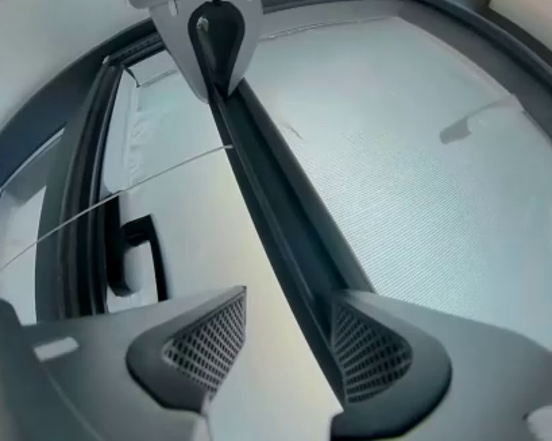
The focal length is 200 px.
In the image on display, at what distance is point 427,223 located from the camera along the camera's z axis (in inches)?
7.38

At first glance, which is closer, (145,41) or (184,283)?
(184,283)

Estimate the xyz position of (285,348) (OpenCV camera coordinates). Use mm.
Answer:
(7, 116, 172)

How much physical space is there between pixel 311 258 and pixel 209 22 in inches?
8.84

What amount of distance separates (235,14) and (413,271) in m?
0.30

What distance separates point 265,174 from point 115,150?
0.27 m

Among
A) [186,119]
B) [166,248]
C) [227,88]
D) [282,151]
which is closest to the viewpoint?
[282,151]

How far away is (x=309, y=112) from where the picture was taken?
0.25 meters

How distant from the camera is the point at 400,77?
256mm

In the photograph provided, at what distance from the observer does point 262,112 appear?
0.482 ft

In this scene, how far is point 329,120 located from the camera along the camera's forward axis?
241 mm

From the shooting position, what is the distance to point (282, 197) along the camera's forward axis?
13.1 centimetres

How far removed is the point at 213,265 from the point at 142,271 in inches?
2.93

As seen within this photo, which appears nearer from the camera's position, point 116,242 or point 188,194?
point 116,242

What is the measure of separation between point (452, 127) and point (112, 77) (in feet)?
1.90

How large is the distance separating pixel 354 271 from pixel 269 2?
0.52m

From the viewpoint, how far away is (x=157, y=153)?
0.853 ft

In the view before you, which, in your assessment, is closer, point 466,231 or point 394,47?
point 466,231

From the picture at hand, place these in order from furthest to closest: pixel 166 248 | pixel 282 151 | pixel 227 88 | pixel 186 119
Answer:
pixel 186 119
pixel 166 248
pixel 227 88
pixel 282 151

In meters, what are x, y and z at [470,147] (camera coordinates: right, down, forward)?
(0.274, -0.093, 0.203)

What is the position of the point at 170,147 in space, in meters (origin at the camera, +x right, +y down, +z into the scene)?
(-0.151, -0.099, 0.259)

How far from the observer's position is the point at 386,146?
22.0 centimetres

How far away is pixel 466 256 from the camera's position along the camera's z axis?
0.559ft
